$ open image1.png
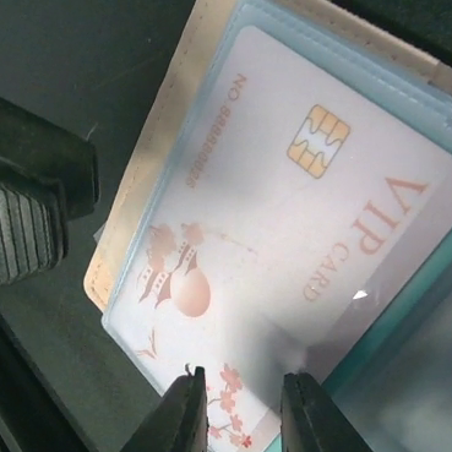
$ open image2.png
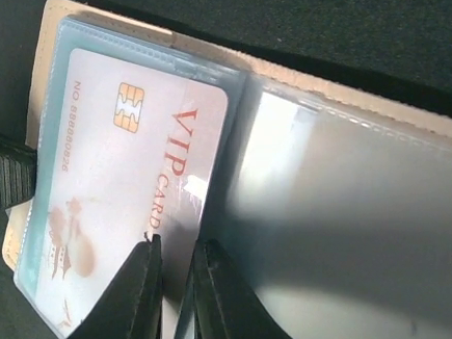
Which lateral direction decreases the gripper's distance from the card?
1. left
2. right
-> 1. left
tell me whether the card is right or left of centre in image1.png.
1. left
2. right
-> 2. right
